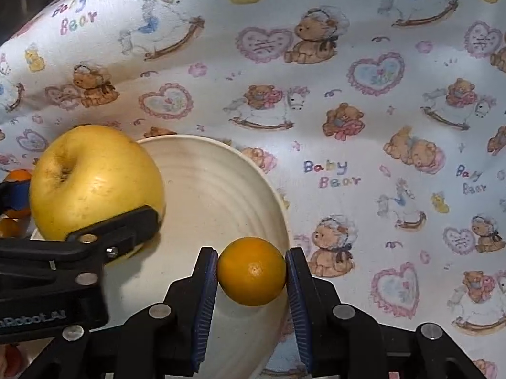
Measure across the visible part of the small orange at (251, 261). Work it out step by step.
Physical size ≈ 2.8 cm
Edges: (251, 236), (251, 306)
Apparent size = 306 - 236 = 70 px
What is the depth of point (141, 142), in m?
0.205
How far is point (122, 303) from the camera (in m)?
0.159
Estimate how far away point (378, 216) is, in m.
0.165
